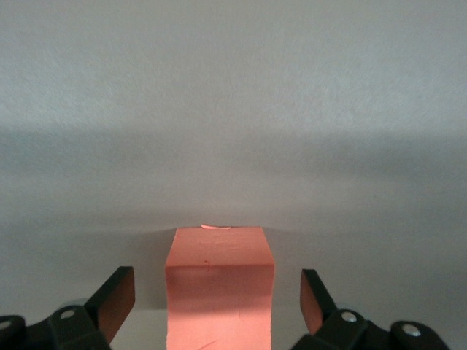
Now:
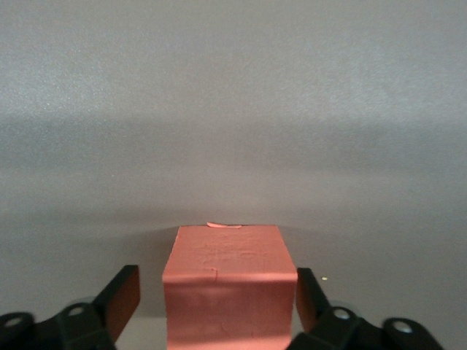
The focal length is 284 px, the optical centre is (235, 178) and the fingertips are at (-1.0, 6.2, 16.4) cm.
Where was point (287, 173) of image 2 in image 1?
[270, 181]
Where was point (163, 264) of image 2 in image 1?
[163, 259]
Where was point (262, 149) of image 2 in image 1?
[248, 161]
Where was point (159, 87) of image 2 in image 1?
[159, 109]
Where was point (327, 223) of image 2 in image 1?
[305, 225]
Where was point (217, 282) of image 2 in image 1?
[209, 271]
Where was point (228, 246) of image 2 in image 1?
[218, 244]
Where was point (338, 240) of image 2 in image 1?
[315, 239]
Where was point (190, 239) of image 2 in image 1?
[187, 238]
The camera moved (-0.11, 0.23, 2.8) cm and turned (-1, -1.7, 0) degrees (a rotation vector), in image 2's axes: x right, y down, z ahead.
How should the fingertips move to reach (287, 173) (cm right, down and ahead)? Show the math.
In image 1: (270, 181)
Lens distortion: small
Corrected for the turn = (270, 181) rotated by (1, 1.7, 0) degrees = (279, 176)
Disparity in x = 279 - 287 = -8 px, too small to triangulate
Depth ≈ 17.4 cm
Right of the camera = (x - centre x) * depth / focal length = (287 - 235) * 17.4 / 284 = 3.2 cm
Down from the camera = (y - centre y) * depth / focal length = (173 - 178) * 17.4 / 284 = -0.3 cm
Offset = (right, down, depth) - fingertips = (3.2, -0.3, 17.4) - (-1.0, 6.2, 16.4) = (4.2, -6.5, 1.0) cm
Between the fingers? no
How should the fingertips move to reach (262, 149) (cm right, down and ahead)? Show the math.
In image 1: (248, 161)
Lens distortion: small
Corrected for the turn = (248, 161) rotated by (1, 1.7, 0) degrees = (256, 156)
Disparity in y = 156 - 149 = 7 px, too small to triangulate
Depth ≈ 17.0 cm
Right of the camera = (x - centre x) * depth / focal length = (262 - 235) * 17.0 / 284 = 1.6 cm
Down from the camera = (y - centre y) * depth / focal length = (149 - 178) * 17.0 / 284 = -1.7 cm
Offset = (right, down, depth) - fingertips = (1.6, -1.7, 17.0) - (-1.0, 6.2, 16.4) = (2.6, -7.9, 0.6) cm
Between the fingers? no
